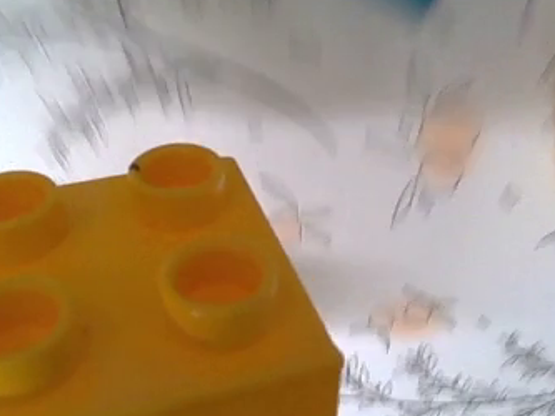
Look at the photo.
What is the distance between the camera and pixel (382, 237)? The depth of pixel (382, 237) is 15.1 cm.
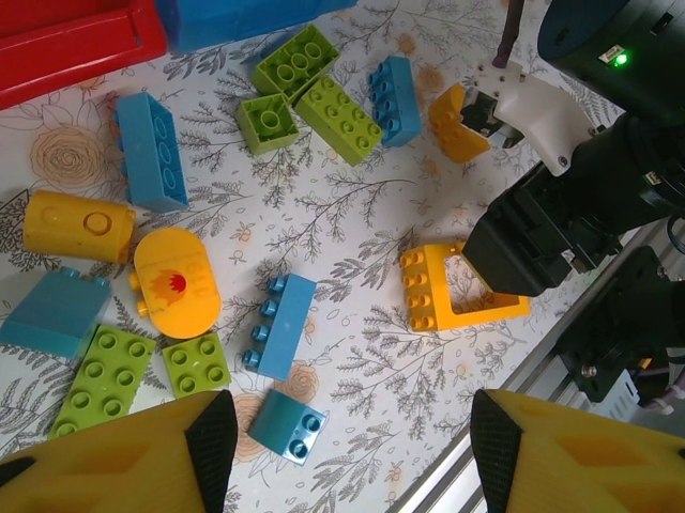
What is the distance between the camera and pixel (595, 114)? The depth of pixel (595, 114) is 48.8 cm.
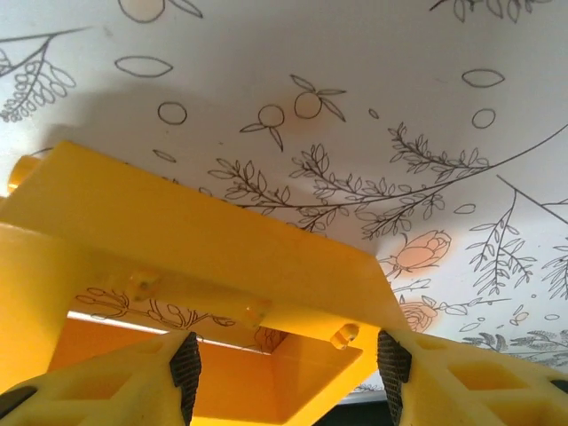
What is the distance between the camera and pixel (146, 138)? The depth of pixel (146, 138) is 8.3 cm.
